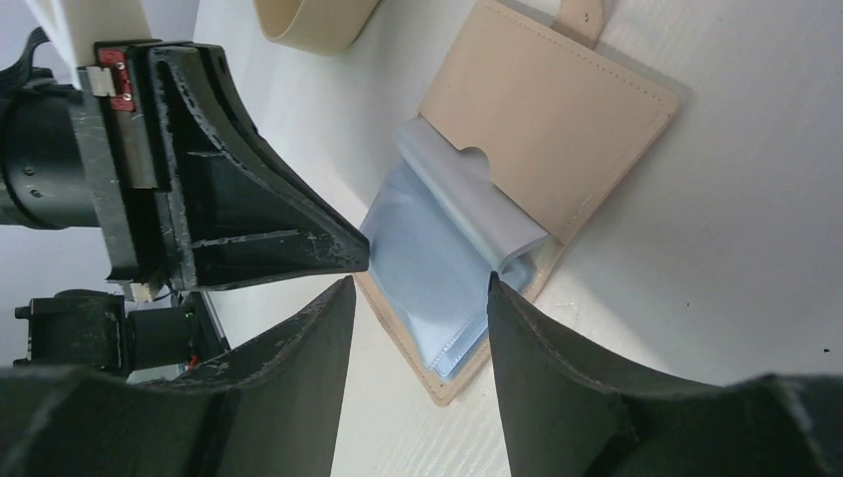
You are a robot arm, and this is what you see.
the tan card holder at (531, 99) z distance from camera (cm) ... 16.9
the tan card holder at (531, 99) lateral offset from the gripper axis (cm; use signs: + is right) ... 4.4
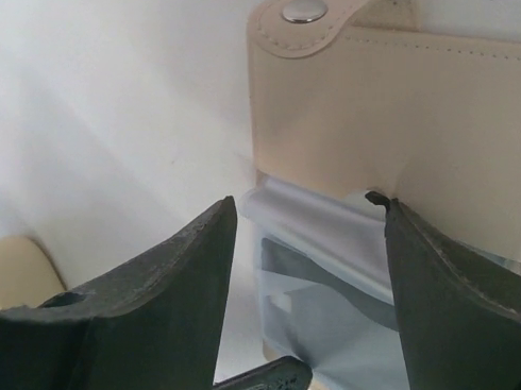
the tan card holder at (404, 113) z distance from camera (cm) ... 13.3
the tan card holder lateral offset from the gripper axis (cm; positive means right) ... 2.7
